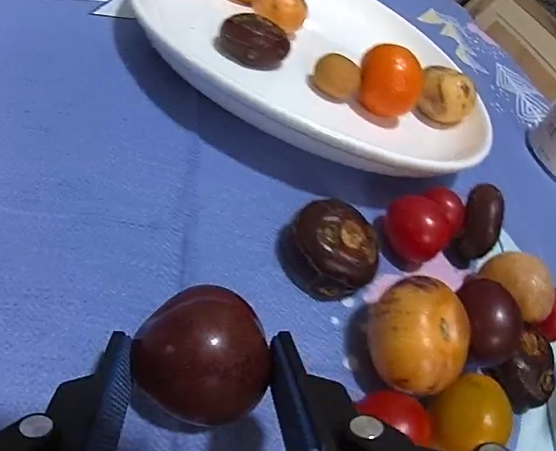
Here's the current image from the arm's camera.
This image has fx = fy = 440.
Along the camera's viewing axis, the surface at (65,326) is 127 millimeters out.
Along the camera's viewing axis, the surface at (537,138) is 386 millimeters out.
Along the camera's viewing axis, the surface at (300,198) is 206 millimeters out.
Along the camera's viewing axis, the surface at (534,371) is 176 millimeters out.
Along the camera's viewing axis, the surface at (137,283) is 147 millimeters out.
